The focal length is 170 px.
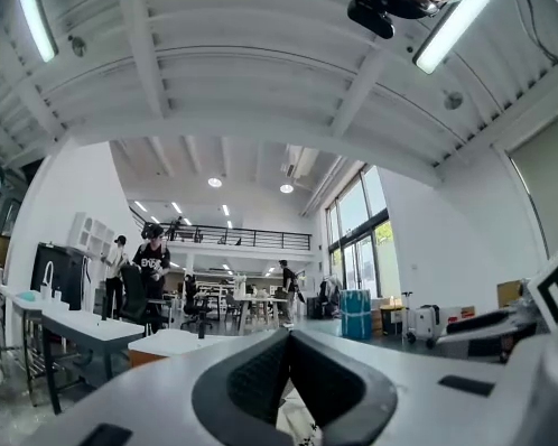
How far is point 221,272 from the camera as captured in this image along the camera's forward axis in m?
6.597

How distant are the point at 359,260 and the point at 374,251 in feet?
2.571

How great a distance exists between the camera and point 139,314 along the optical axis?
1359mm

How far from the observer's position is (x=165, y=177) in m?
6.910

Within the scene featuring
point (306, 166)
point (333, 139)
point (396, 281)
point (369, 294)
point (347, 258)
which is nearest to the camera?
point (333, 139)

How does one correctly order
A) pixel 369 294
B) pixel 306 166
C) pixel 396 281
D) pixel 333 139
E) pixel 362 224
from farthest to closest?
1. pixel 306 166
2. pixel 362 224
3. pixel 396 281
4. pixel 369 294
5. pixel 333 139

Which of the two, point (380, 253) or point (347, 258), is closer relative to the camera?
point (380, 253)

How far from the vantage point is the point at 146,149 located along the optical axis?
17.945 feet

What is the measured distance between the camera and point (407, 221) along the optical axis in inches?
110.47

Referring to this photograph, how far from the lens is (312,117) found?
1809 mm

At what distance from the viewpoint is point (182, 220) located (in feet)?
22.678

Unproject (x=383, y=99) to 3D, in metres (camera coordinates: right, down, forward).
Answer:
(1.084, -1.365, 1.454)

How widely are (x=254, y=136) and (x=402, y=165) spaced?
1926 mm

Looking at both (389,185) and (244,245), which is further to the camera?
(244,245)

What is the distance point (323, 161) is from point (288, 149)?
1319 mm

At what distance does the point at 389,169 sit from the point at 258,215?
547.7cm

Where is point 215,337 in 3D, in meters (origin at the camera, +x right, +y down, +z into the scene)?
(-0.442, 0.766, 0.958)

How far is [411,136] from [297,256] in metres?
5.663

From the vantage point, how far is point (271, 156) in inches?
236.43

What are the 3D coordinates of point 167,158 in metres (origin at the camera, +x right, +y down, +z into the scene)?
(-4.484, -2.701, 6.138)

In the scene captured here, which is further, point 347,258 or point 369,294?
point 347,258

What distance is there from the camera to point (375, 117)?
5.470 feet

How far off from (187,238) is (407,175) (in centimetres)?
766.0
